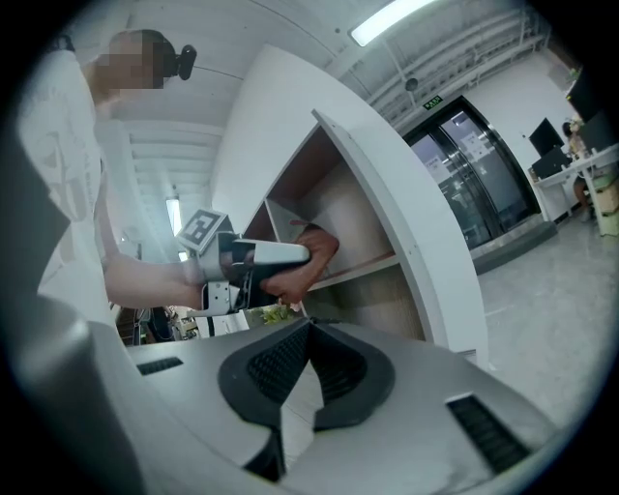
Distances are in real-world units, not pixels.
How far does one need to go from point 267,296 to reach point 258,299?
13 mm

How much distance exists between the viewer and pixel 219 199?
1505 mm

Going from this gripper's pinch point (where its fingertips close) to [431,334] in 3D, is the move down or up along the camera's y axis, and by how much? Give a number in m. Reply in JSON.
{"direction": "down", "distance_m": 0.071}

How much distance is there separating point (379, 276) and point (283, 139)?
0.633 meters

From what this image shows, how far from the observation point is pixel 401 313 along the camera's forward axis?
295 mm

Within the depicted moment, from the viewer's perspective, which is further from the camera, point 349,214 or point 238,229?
point 238,229

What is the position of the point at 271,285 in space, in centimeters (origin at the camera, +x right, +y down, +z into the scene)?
(-5.3, 5.6, 19.0)

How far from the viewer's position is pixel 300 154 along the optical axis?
11.57 inches

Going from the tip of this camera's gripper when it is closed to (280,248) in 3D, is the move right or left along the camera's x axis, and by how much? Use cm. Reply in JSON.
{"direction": "left", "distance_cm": 3.3}

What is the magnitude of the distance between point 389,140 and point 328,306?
1.474 ft

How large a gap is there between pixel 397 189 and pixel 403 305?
262 millimetres

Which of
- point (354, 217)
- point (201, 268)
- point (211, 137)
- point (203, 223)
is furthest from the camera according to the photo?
point (211, 137)

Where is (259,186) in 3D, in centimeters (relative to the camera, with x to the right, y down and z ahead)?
(-27.1, -31.4, 73.3)

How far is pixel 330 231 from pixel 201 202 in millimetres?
2854

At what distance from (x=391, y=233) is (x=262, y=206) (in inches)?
15.10

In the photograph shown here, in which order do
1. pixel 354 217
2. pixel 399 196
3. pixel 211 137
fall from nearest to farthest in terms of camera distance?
pixel 399 196 < pixel 354 217 < pixel 211 137

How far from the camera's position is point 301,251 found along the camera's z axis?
0.199m

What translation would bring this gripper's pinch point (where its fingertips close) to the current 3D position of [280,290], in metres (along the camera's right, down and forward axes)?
(-0.032, 0.010, 0.084)

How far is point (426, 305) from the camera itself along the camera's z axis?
0.156 meters

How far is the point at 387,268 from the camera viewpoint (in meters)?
0.316

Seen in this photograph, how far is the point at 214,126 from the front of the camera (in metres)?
1.162

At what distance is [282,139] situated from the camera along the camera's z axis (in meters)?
0.548

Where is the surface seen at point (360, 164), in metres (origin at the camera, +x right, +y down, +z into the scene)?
(0.082, -0.130, 0.215)

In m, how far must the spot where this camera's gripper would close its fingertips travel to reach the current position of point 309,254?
0.108

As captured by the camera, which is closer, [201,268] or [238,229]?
[201,268]

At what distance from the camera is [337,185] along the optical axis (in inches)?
15.05
